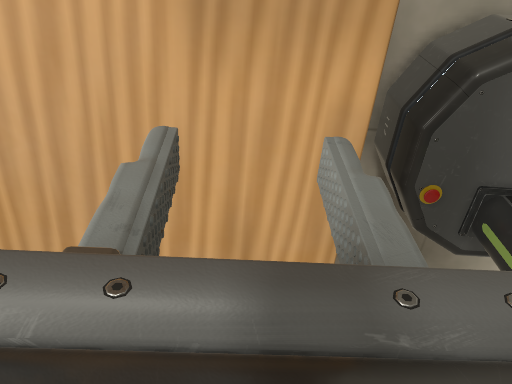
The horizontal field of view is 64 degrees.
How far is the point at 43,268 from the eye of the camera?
72 millimetres

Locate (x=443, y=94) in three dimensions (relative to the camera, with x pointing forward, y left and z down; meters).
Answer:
(0.792, -0.361, -0.188)

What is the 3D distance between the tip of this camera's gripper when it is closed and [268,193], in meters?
0.130

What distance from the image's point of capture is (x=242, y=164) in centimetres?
27.9

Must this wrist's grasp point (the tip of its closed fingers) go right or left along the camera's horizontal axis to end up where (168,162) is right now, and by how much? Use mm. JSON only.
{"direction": "left", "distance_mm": 27}

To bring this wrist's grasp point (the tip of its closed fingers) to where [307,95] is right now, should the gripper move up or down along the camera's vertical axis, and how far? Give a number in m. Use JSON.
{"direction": "up", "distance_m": 0.044}

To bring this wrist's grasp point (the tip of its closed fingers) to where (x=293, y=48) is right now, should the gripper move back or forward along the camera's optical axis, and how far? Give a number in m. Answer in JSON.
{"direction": "forward", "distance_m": 0.074}

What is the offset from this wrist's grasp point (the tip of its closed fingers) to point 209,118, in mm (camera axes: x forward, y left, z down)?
(97, 27, -31)

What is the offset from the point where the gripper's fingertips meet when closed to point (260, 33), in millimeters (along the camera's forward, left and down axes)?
(69, -5, -74)

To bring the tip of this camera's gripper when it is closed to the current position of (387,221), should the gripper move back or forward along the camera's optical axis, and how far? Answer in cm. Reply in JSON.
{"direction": "back", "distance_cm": 5.0}

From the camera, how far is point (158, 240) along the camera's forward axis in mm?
121

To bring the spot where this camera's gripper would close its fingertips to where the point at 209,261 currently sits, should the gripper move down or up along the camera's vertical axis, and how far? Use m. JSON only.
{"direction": "down", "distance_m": 0.028}

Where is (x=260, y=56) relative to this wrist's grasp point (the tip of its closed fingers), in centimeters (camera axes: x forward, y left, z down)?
(7.6, -0.5, -6.4)

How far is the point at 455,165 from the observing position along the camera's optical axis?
847 mm

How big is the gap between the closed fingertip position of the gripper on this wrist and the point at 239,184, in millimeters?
125

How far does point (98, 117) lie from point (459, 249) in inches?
36.90

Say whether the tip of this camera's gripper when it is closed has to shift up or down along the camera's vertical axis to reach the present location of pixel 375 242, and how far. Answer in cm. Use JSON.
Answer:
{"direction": "down", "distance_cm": 2.8}

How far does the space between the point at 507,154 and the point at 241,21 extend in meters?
0.797

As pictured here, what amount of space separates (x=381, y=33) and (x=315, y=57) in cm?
3.9

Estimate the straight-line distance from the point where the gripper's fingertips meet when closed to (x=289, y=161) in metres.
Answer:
0.118
